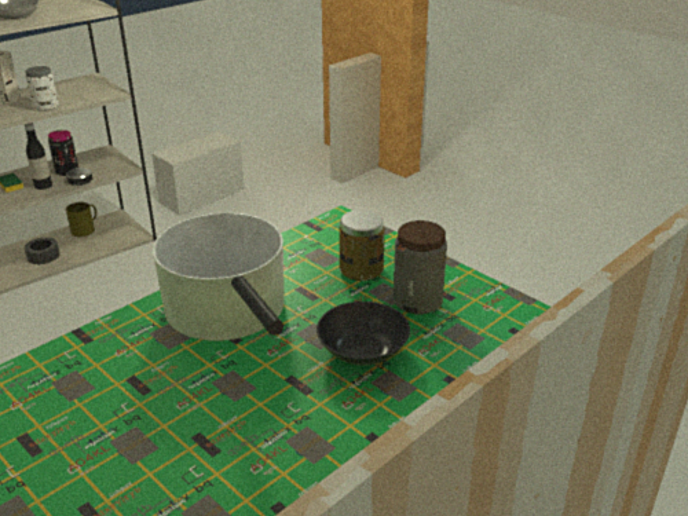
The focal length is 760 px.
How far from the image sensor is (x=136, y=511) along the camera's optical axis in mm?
903

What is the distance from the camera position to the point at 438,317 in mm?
1222

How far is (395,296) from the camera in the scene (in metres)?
1.23

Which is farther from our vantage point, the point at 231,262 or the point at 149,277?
the point at 149,277

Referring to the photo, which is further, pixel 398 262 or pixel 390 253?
pixel 390 253

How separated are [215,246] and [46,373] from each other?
342 millimetres

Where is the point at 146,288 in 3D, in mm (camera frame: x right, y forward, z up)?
(-693, 2698, -107)

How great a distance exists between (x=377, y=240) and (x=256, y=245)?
0.20 metres

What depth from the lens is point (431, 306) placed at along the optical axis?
121.8 cm

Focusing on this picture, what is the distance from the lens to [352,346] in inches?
45.46

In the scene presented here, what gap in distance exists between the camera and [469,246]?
2927 millimetres

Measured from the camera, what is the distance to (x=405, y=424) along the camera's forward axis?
0.56 meters

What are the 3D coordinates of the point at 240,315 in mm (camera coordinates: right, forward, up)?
(-157, 1158, -87)

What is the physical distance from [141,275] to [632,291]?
224.9 cm

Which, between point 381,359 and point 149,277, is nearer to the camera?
point 381,359

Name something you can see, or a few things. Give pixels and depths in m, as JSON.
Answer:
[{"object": "jar", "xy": [420, 266], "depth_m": 1.172}, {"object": "bowl", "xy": [362, 332], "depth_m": 1.182}, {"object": "pot", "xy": [219, 258], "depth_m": 1.318}]

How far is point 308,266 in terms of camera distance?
1351 mm

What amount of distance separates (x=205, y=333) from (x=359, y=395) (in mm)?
265
